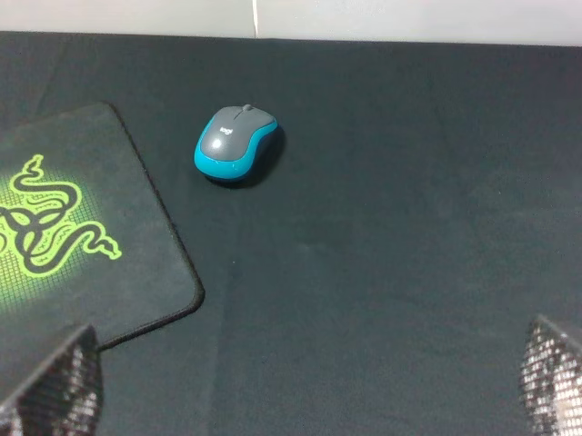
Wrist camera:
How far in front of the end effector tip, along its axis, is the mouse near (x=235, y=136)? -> 38.0 cm more.
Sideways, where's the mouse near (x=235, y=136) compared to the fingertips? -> 5.1 cm left, more or less.
